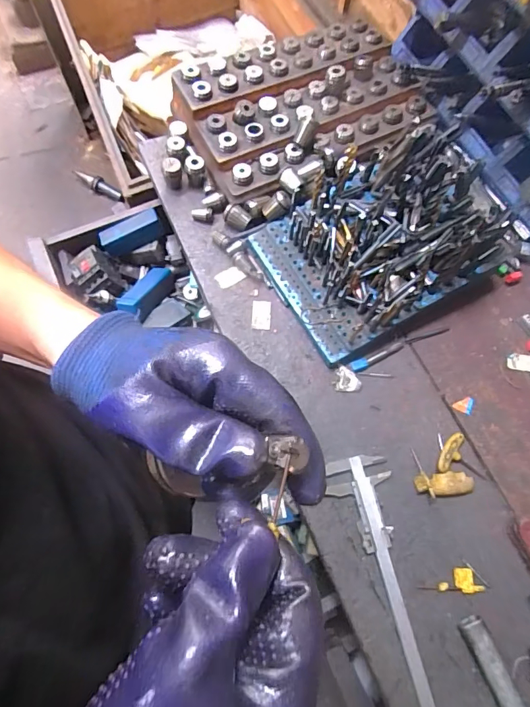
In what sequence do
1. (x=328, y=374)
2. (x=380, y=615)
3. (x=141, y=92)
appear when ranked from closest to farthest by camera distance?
(x=380, y=615) < (x=328, y=374) < (x=141, y=92)

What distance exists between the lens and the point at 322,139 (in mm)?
661

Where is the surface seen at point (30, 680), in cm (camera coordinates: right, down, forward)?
(-13.5, 18.8, 24.4)

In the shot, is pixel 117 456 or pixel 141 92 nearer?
pixel 117 456

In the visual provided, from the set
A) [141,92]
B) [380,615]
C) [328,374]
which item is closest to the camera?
[380,615]

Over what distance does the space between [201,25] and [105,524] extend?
1542 millimetres

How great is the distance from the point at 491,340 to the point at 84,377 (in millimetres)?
572

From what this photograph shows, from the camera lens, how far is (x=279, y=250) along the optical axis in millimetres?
624

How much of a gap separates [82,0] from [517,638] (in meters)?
1.698

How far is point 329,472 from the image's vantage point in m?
0.534

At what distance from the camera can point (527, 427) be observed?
22.49 inches

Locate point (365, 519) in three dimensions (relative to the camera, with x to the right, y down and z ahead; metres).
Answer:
(0.121, 0.200, 0.512)

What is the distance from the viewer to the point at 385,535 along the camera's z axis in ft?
1.672

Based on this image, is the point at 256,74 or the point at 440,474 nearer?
the point at 440,474

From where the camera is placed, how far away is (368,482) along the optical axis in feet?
1.729

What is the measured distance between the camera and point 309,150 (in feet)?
2.154

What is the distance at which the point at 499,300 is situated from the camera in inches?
24.80

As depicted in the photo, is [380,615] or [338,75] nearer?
[380,615]

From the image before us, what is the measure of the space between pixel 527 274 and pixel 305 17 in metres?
0.891

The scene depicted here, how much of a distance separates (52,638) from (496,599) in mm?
476

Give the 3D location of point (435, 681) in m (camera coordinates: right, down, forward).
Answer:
(0.185, 0.356, 0.462)

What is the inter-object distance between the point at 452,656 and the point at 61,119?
2.028m

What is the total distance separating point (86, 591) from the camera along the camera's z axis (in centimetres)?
29.6
